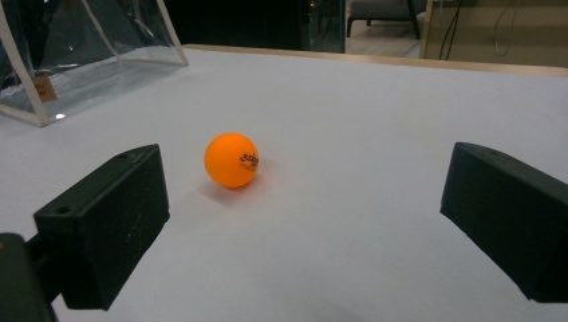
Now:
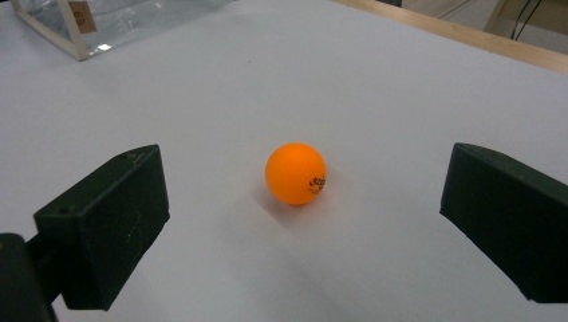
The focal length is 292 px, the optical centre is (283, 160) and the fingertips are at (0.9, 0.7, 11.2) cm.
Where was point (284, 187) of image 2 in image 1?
[220, 169]
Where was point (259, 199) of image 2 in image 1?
[204, 191]
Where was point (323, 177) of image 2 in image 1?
[254, 155]
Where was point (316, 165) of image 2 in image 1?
[246, 145]
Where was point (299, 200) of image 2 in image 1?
[236, 180]
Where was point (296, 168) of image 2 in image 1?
[227, 149]
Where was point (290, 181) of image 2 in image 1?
[224, 161]
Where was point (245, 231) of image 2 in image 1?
[192, 217]
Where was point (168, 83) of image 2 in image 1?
[123, 129]
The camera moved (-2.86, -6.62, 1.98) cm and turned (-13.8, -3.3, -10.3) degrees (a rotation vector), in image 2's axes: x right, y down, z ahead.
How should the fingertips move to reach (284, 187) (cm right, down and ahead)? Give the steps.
Same point in image 1: (220, 169)
Lens distortion: small
Without the rotation = (220, 169) rotated by (13.8, 3.3, 10.3) degrees = (242, 88)
Parallax in y = 88 − 187 = -99 px
Pixels from centre = 88 − 160 = -72 px
Depth = (focal length × move down − pixels from centre × move ahead) / parallax = (292 × (-6.62) − (-72) × 1.98) / (-99) = (-1933.04 − (-142.56)) / (-99) = -1790.48 / (-99) = 18.1 cm
Right of the camera = (x − centre x) × depth / focal length = (284 − 283) × 18.1 / 292 = 0.1 cm
Down from the camera = (y − centre y) × depth / focal length = (187 − 160) × 18.1 / 292 = 1.7 cm
From the fingertips = (right, down, depth) − fingertips = (0.1, 1.7, 18.1) − (0.9, 0.7, 11.2) = (-0.8, 1.0, 6.9) cm
Would closing now pinch that exact spot? no
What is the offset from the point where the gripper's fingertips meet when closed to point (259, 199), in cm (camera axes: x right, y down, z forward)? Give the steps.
Same point in image 1: (204, 191)
Lens distortion: small
Without the rotation = (204, 191) rotated by (13.8, 3.3, 10.3) degrees = (223, 108)
Parallax in y = 108 − 199 = -91 px
Pixels from centre = 108 − 160 = -52 px
Depth = (focal length × move down − pixels from centre × move ahead) / parallax = (292 × (-6.62) − (-52) × 1.98) / (-91) = (-1933.04 − (-102.96)) / (-91) = -1830.08 / (-91) = 20.1 cm
Right of the camera = (x − centre x) × depth / focal length = (259 − 283) × 20.1 / 292 = -1.7 cm
Down from the camera = (y − centre y) × depth / focal length = (199 − 160) × 20.1 / 292 = 2.7 cm
From the fingertips = (right, down, depth) − fingertips = (-1.7, 2.7, 20.1) − (0.9, 0.7, 11.2) = (-2.6, 2.0, 8.9) cm
Would closing now pinch that exact spot? no
